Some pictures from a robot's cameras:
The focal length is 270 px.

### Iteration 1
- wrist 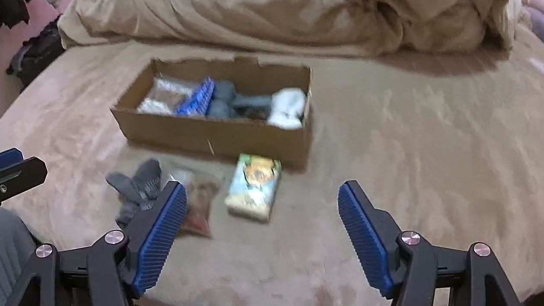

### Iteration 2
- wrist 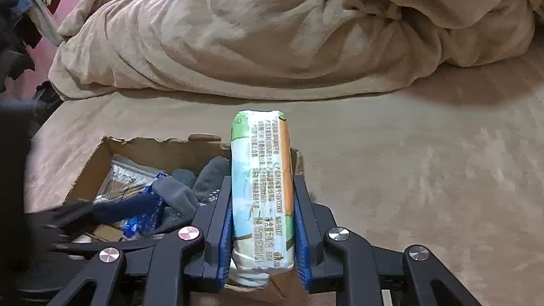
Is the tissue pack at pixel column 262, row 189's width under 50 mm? Yes
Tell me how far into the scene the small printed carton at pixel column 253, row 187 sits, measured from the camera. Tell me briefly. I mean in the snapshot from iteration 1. About 273 mm.
